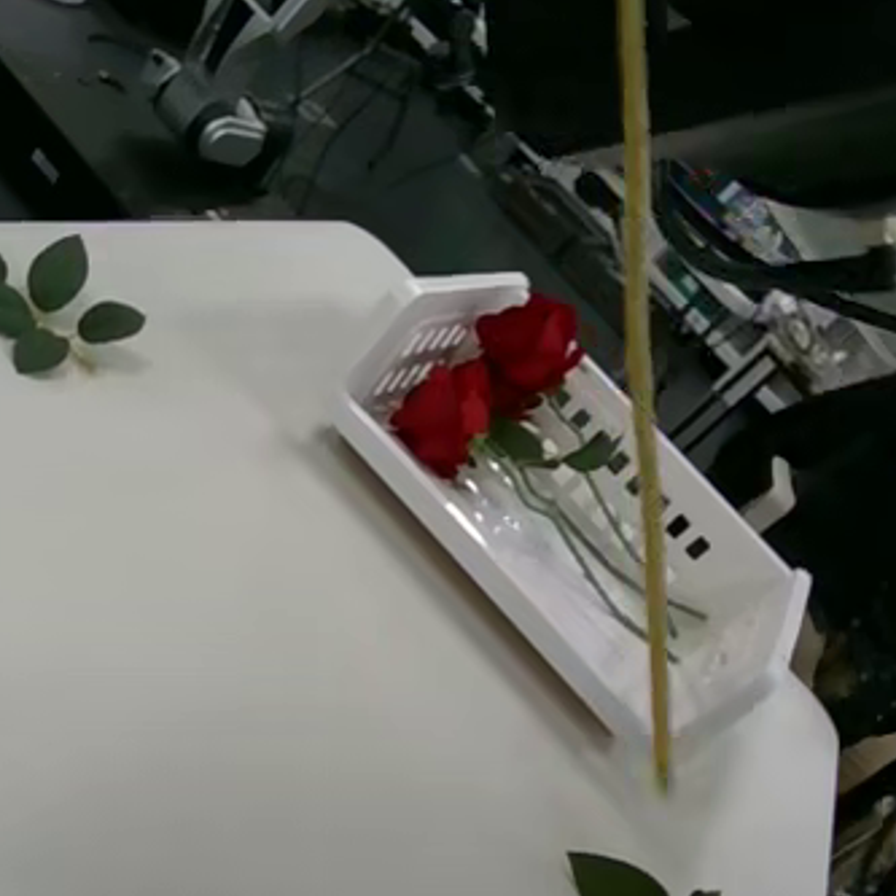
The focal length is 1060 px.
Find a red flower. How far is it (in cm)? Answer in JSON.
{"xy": [439, 421], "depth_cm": 78.0}
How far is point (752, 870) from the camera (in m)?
0.744
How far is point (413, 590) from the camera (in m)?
0.698
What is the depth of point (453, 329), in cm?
84.0
